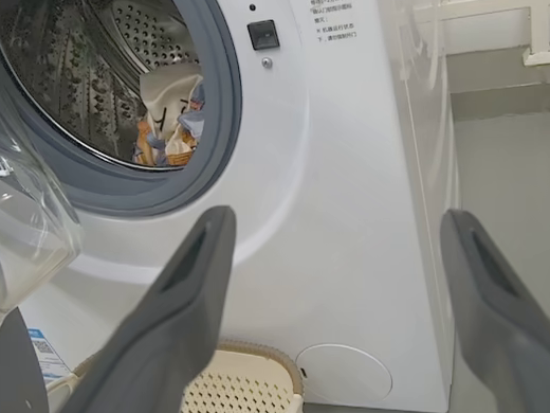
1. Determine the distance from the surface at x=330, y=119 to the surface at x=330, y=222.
around 9.8 cm
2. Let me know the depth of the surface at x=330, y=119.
around 39.0 cm
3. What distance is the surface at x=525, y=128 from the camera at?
around 102.1 cm
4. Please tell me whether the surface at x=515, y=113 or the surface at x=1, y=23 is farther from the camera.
the surface at x=515, y=113
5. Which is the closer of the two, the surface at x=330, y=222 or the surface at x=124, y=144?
the surface at x=330, y=222
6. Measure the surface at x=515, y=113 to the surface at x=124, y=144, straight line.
around 81.5 cm
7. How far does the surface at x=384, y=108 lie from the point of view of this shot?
around 37.0 cm
